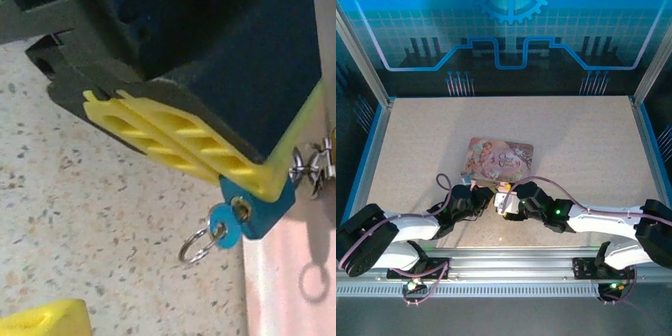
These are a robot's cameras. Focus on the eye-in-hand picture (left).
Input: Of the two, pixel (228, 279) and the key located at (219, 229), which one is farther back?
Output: pixel (228, 279)
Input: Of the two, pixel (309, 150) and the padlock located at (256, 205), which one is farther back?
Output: pixel (309, 150)
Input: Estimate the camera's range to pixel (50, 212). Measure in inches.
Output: 7.2 in
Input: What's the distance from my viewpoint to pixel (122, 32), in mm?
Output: 80 mm
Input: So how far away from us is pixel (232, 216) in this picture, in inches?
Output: 5.4 in
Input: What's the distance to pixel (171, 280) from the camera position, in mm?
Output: 195 mm
